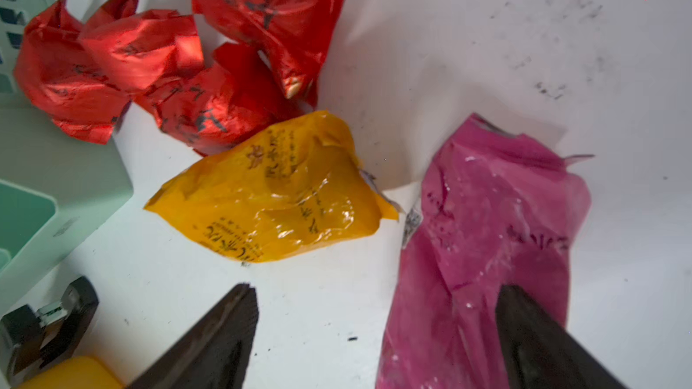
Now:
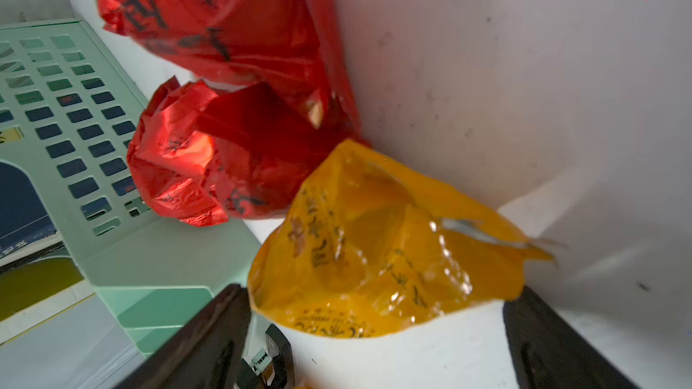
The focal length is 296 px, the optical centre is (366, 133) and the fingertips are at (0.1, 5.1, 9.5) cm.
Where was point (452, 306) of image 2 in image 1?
[335, 234]
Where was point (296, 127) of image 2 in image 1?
[270, 90]
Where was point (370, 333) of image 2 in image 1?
[256, 257]
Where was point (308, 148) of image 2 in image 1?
[275, 107]
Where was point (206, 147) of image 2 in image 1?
[158, 67]
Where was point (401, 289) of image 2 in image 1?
[302, 221]
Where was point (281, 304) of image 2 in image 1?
[216, 201]
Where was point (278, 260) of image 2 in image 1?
[230, 168]
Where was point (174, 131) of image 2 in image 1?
[140, 39]
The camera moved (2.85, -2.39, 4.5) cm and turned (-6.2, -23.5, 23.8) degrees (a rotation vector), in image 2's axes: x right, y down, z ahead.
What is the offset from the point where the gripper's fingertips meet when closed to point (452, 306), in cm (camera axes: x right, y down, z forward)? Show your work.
Same point in image 1: (335, 234)
Lens distortion: small
Corrected for the turn = (335, 234) rotated by (6.2, 23.5, -23.8) degrees = (495, 184)
Parallax in y = 184 - 306 = -122 px
Pixels from centre = 184 - 133 = 51 px
Depth = (focal length · move down - pixels from centre · move ahead) / parallax = (296 · (-2.39) - 51 · 4.5) / (-122) = (-707.44 - 229.5) / (-122) = -936.94 / (-122) = 7.7 cm
Right of the camera ≈ 2.2 cm
Down from the camera ≈ 4.2 cm
Offset = (right, down, depth) - fingertips = (2.2, 4.2, 7.7) - (0.1, 5.1, 9.5) = (2.1, -0.9, -1.8) cm
Between the fingers? maybe
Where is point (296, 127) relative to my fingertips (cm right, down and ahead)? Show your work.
Same point in image 1: (270, 90)
Lens distortion: small
Corrected for the turn = (270, 90) rotated by (6.2, 23.5, -23.8) degrees = (376, 77)
Parallax in x = 376 - 296 = 80 px
Pixels from centre = 376 - 366 = 10 px
Depth = (focal length · move right - pixels from centre · move ahead) / parallax = (296 · 2.85 - 10 · 4.5) / 80 = (843.6 - 45) / 80 = 798.6 / 80 = 10.0 cm
Right of the camera = (x - centre x) · depth / focal length = (296 - 366) · 10.0 / 296 = -2.4 cm
Down from the camera = (y - centre y) · depth / focal length = (127 - 133) · 10.0 / 296 = -0.2 cm
Offset = (right, down, depth) - fingertips = (-2.4, -0.2, 10.0) - (0.1, 5.1, 9.5) = (-2.5, -5.3, 0.5) cm
Between the fingers? no
